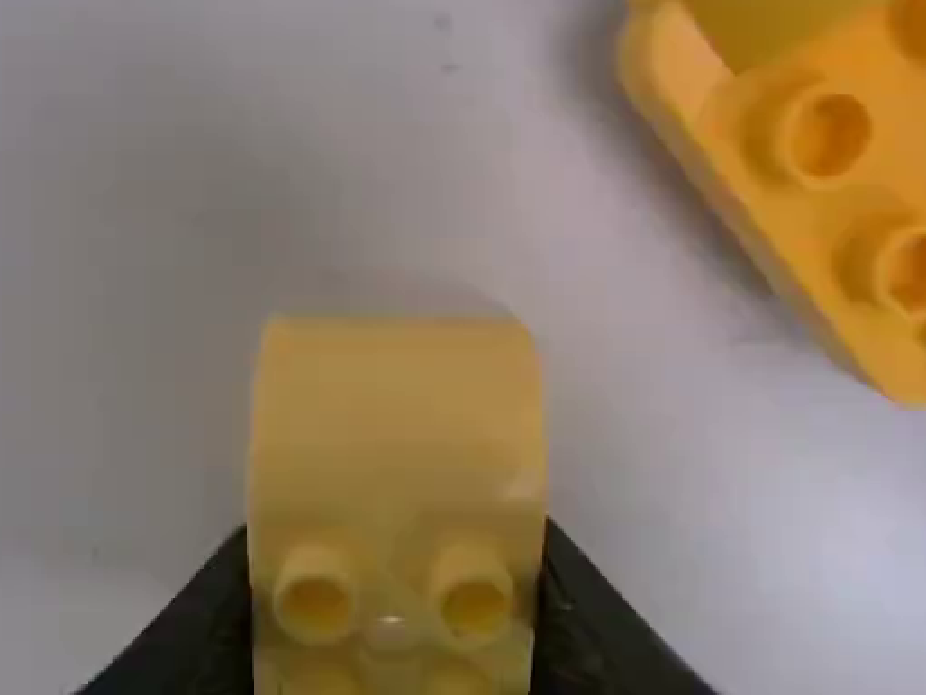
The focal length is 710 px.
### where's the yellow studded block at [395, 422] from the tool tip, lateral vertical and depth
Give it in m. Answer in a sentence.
The TCP reaches the yellow studded block at [395, 422] after a tool-frame translation of 0.000m left, 0.030m up and 0.011m back.

